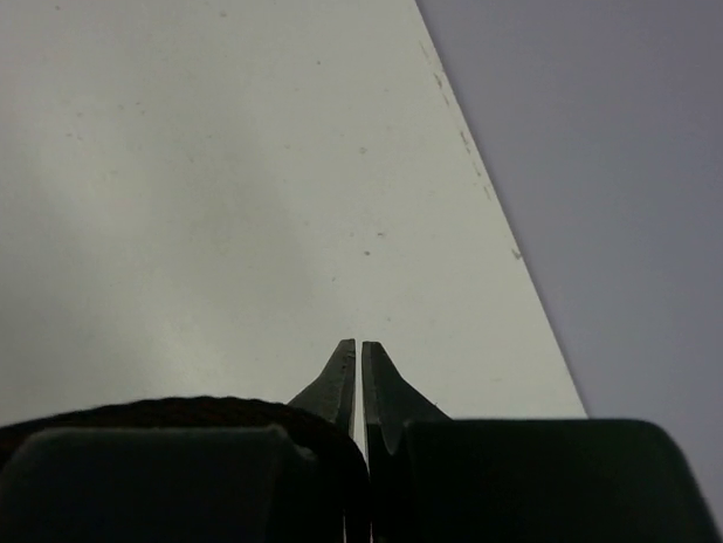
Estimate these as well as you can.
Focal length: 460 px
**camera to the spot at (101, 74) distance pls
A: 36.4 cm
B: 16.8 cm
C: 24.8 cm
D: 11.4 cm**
A

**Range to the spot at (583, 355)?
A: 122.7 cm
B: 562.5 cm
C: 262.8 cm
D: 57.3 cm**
D

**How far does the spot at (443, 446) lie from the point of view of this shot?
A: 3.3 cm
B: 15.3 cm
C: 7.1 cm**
A

